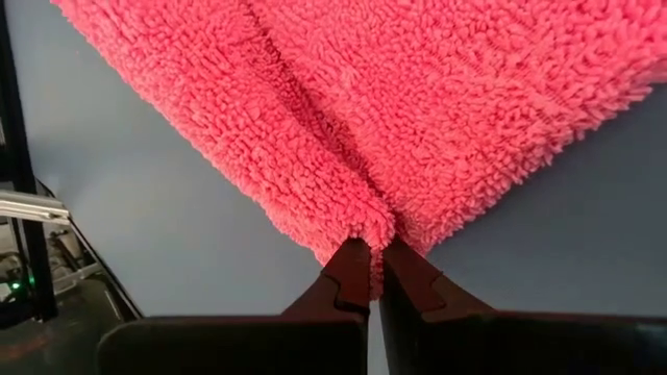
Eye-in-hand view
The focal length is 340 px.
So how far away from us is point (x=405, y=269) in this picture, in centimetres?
7.6 centimetres
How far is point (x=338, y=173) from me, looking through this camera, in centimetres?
10.9 centimetres
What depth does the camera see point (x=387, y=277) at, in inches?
3.2 inches
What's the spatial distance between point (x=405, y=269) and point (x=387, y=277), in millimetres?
6 millimetres
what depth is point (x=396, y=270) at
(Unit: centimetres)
7.6 centimetres
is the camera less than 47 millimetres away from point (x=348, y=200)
no
